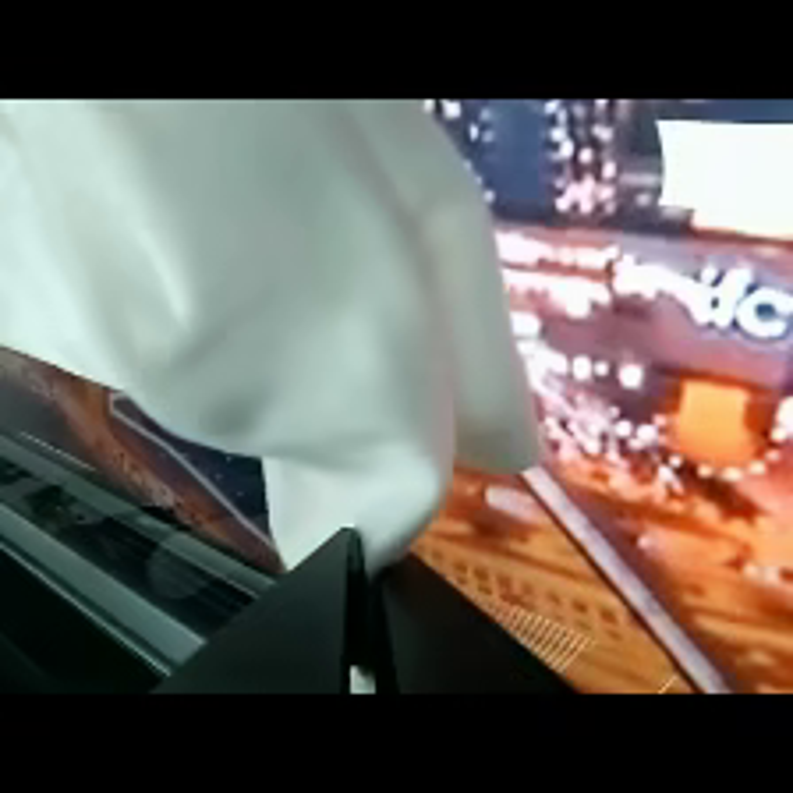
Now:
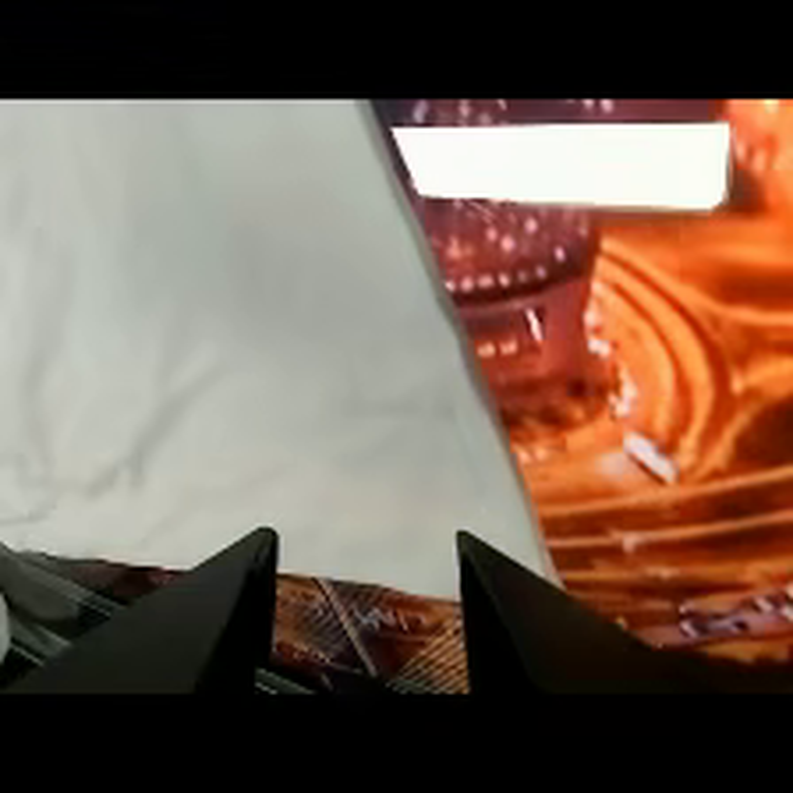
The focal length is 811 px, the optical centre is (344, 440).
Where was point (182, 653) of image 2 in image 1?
on the gripper
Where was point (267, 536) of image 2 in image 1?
on the gripper
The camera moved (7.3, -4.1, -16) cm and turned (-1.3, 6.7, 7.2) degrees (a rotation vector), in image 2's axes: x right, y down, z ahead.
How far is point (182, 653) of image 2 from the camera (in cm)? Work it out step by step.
In image 1: it moves with the camera, so can't triangulate
Estimated depth: about 10.6 cm
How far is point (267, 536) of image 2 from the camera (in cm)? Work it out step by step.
In image 1: it moves with the camera, so can't triangulate
Estimated depth: about 15.8 cm
